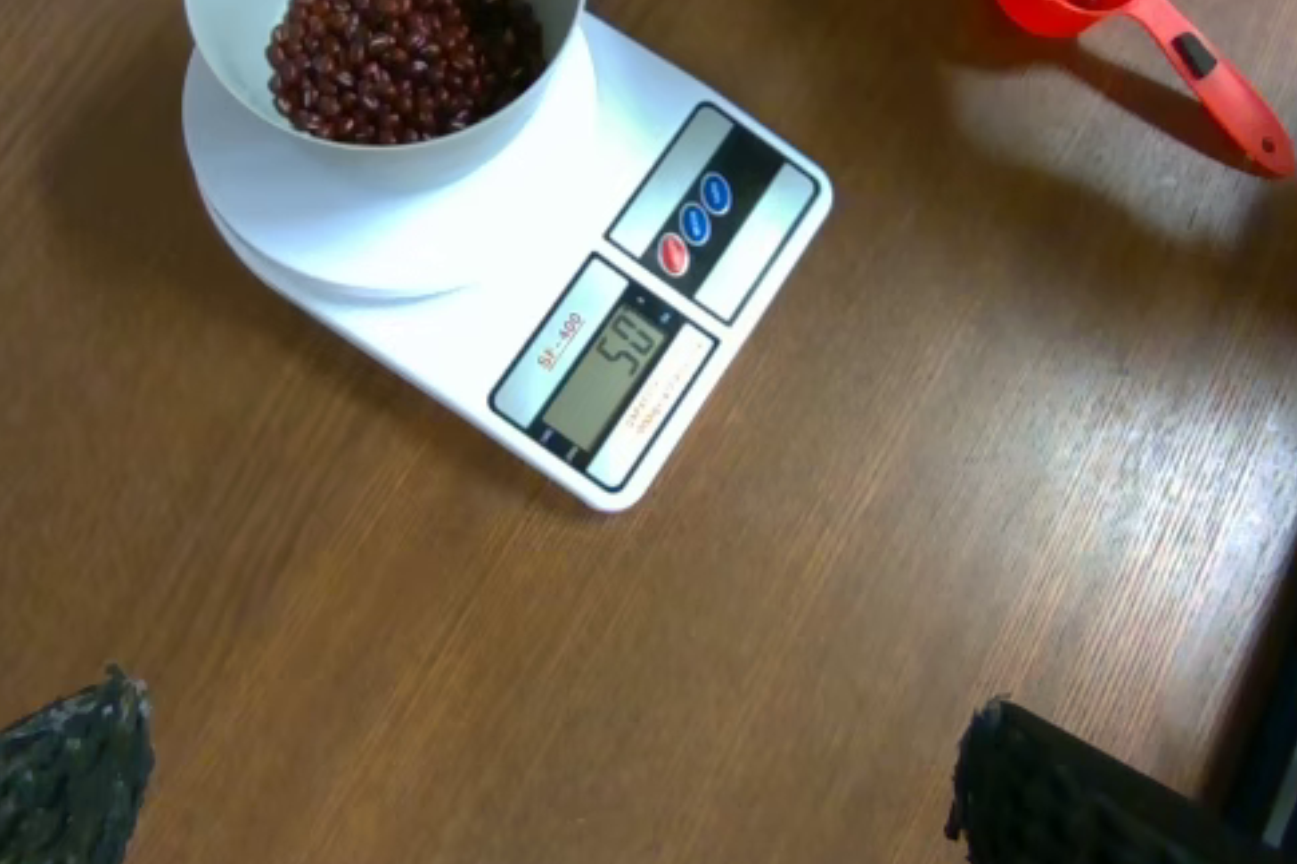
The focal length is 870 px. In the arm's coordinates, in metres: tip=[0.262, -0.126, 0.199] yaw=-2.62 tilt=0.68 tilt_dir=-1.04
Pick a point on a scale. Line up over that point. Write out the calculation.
Scale: at (557, 284)
Going straight down, the gripper lands at: (568, 666)
Offset right in the picture ≈ -0.005 m
Offset up in the picture ≈ 0.130 m
Picture right, in the arm's axes = (cos(yaw), sin(yaw)) = (cos(-2.62), sin(-2.62)) = (-0.867, -0.498)
Picture up, in the arm's axes = (-sin(yaw), cos(yaw)) = (0.498, -0.867)
Move = offset right * picture right + offset up * picture up = -0.005 * (-0.867, -0.498) + 0.130 * (0.498, -0.867) = (0.069, -0.110) m
Goal = tip + move = (0.262, -0.126) + (0.069, -0.110) = (0.331, -0.236) m
Length of the move = sqrt(0.069^2 + (-0.110)^2) = 0.130 m
Already lined up (within 0.02 m)? 0.130 >= 0.02, so no
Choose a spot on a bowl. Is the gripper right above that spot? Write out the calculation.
Bowl: at (225, 17)
Going straight down, the gripper lands at: (568, 666)
Offset right in the picture ≈ -0.108 m
Offset up in the picture ≈ 0.196 m
Picture right, in the arm's axes = (cos(yaw), sin(yaw)) = (cos(-2.62), sin(-2.62)) = (-0.867, -0.498)
Picture up, in the arm's axes = (-sin(yaw), cos(yaw)) = (0.498, -0.867)
Move = offset right * picture right + offset up * picture up = -0.108 * (-0.867, -0.498) + 0.196 * (0.498, -0.867) = (0.191, -0.116) m
Goal = tip + move = (0.262, -0.126) + (0.191, -0.116) = (0.453, -0.242) m
Length of the move = sqrt(0.191^2 + (-0.116)^2) = 0.223 m
Lined up (within 0.02 m)? 0.223 >= 0.02, so no
